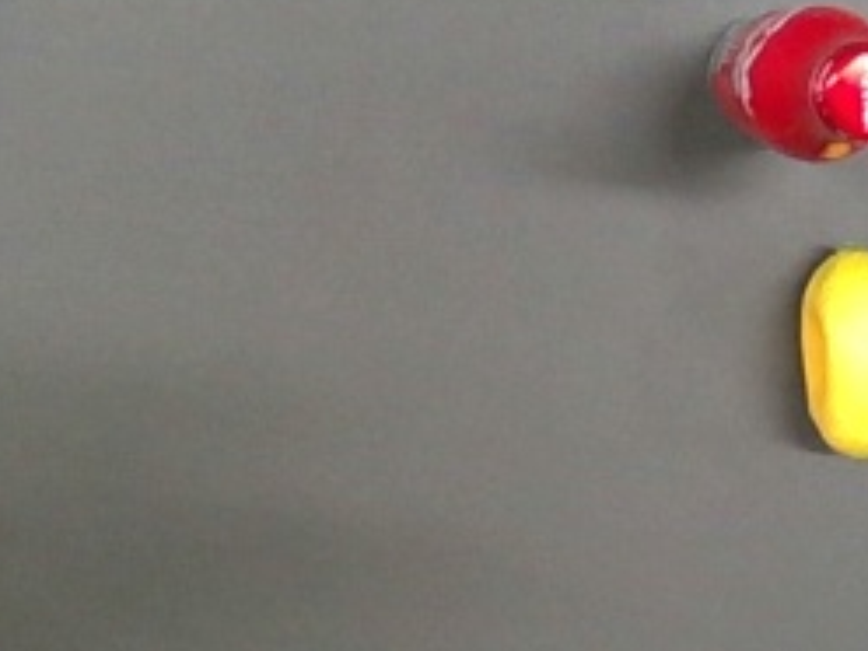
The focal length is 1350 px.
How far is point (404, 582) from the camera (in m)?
0.59
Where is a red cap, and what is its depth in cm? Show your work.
Location: (862, 92)
Edge pixels: (866, 50), (866, 141)
Size in pixels = 141 - 50 = 91 px
Real size ≈ 2.5 cm
Distance from the camera = focal length × real size / size in pixels = 1350 × 2.5 / 91 = 37.1 cm
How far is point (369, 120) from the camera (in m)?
0.55
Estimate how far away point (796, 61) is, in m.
0.41
